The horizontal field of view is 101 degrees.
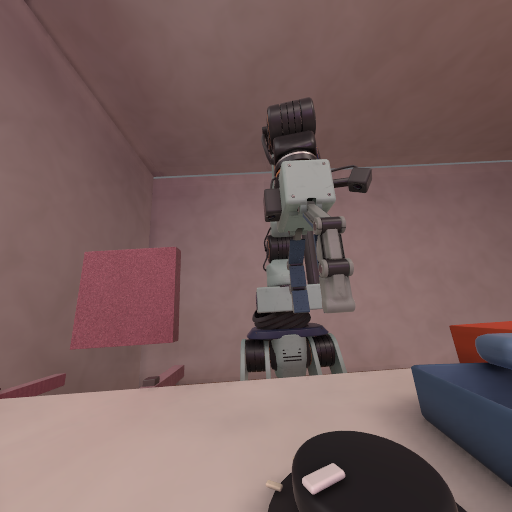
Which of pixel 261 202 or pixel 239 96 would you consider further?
pixel 261 202

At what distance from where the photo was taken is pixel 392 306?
336.0 centimetres

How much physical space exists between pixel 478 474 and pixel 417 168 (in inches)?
205.12

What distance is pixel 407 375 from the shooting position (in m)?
0.352

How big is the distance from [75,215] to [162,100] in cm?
166.5

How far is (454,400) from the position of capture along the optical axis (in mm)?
171

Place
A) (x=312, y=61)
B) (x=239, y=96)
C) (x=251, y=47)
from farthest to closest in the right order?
1. (x=239, y=96)
2. (x=312, y=61)
3. (x=251, y=47)

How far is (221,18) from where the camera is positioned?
1.859m

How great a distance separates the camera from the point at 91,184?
230.1cm

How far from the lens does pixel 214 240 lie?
3.615 m

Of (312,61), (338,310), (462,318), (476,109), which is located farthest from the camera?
(462,318)

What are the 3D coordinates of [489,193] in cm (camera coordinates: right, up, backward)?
(433.3, 116.0, -391.6)

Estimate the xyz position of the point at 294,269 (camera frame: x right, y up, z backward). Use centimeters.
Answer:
(6.2, -2.2, -34.2)

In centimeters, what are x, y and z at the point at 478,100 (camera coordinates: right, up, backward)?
(294.3, 205.7, -279.1)

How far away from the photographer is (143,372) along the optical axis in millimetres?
3074

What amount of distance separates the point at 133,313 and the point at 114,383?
2.171 meters

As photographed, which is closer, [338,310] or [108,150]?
[338,310]

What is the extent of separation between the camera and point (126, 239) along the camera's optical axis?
289.6cm

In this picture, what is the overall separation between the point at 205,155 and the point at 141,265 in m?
2.889

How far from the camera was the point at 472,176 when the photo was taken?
13.149 feet

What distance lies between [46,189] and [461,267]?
555.5 centimetres

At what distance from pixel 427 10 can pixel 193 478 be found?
131.53 inches

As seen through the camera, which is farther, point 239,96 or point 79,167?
point 239,96
